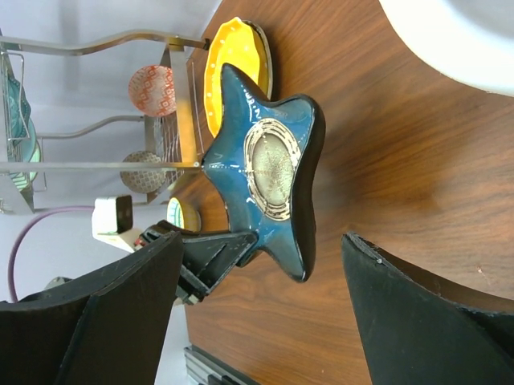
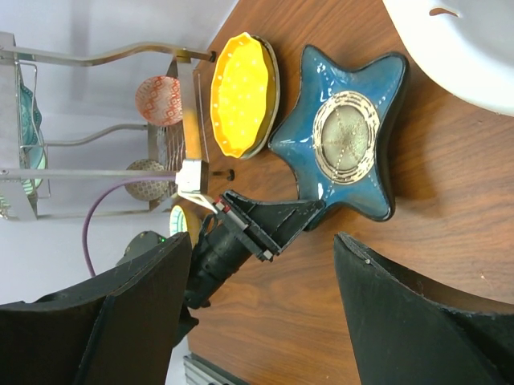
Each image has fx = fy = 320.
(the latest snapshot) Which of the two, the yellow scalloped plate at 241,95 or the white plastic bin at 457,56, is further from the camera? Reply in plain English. Looking at the yellow scalloped plate at 241,95 and the white plastic bin at 457,56, the one further back is the yellow scalloped plate.
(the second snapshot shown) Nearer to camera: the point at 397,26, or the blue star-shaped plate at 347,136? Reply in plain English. Comparing the point at 397,26 and the blue star-shaped plate at 347,136, the smaller distance from the camera belongs to the point at 397,26.
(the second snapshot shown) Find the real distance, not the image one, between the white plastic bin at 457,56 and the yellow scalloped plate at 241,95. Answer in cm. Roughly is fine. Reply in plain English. A straight line from the white plastic bin at 457,56 to the yellow scalloped plate at 241,95 would be 43 cm long.
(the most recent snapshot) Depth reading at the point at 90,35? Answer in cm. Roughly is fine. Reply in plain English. The point at 90,35 sits 62 cm from the camera.
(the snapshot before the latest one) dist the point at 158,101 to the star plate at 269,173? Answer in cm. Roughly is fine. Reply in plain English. The point at 158,101 and the star plate at 269,173 are 49 cm apart.
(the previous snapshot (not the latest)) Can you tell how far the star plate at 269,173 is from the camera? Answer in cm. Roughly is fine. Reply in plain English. The depth at the star plate at 269,173 is 33 cm.
